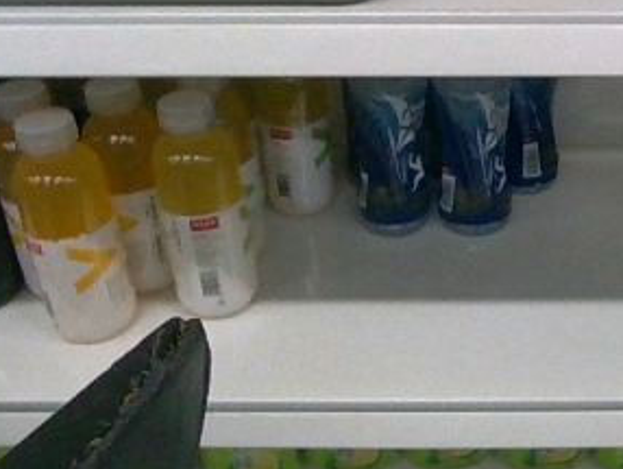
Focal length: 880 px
Camera distance of pixel (443, 389), in cm?
Roughly 65.1 centimeters
Looking at this photo, what's the depth of pixel (218, 330), in cm?
Roughly 73.2 centimeters
Would you say pixel (116, 11) or pixel (332, 441) is farther from the camera?
Pixel (332, 441)
Tell which is farther away: pixel (401, 129) or pixel (114, 51).
Pixel (401, 129)
Let me check the distance from pixel (443, 389) to pixel (218, 330). (Unit: cm)
Roughly 19.1 centimeters
